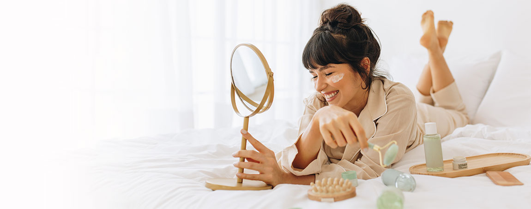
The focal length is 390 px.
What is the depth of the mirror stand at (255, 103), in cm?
105.6
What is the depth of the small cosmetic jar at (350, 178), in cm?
94.7
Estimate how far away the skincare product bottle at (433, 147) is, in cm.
104.4
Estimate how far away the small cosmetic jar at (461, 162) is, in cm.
104.9
